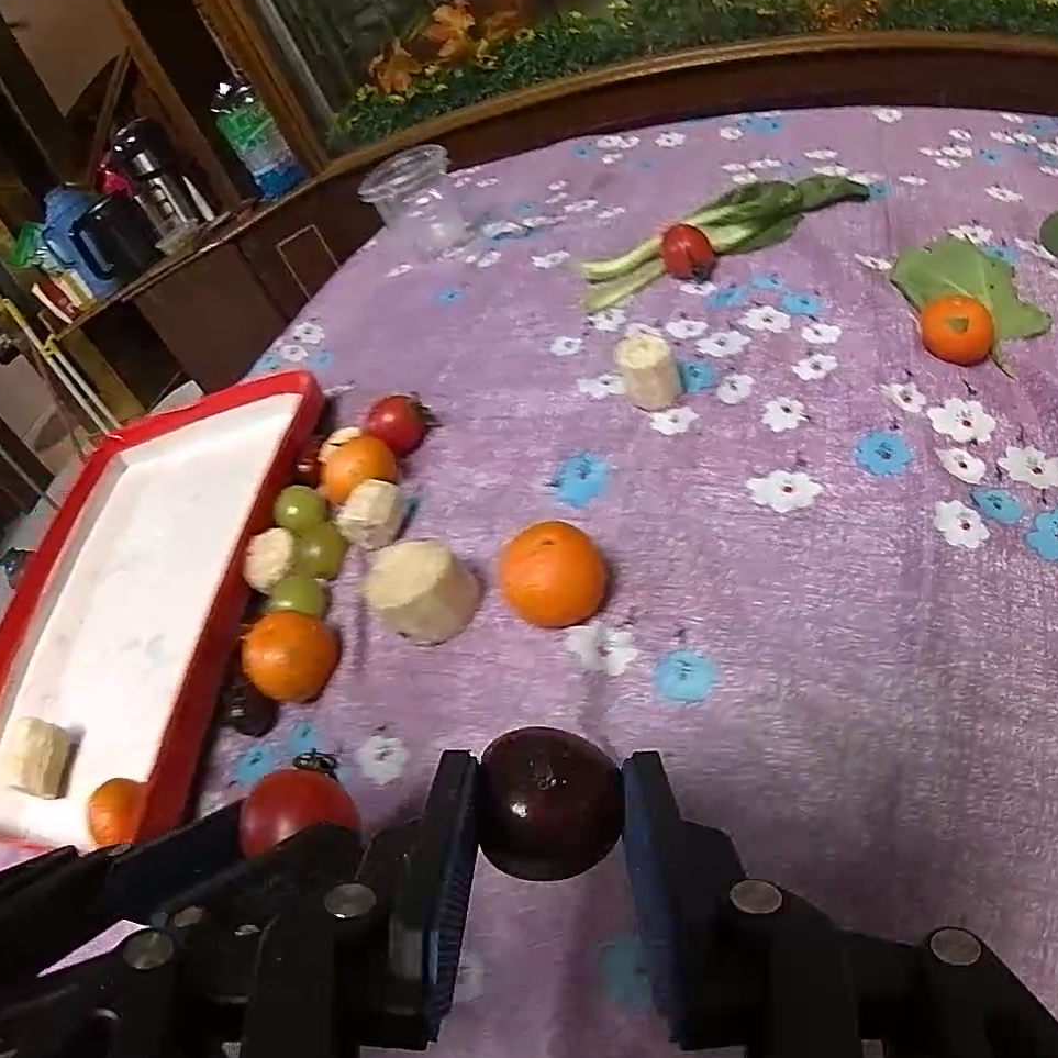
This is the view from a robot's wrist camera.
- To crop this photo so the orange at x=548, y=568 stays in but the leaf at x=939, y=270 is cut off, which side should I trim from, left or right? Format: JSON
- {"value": "right"}
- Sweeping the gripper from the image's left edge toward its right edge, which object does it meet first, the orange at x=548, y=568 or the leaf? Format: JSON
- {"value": "the orange"}
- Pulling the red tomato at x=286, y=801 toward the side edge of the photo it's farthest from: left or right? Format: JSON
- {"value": "right"}
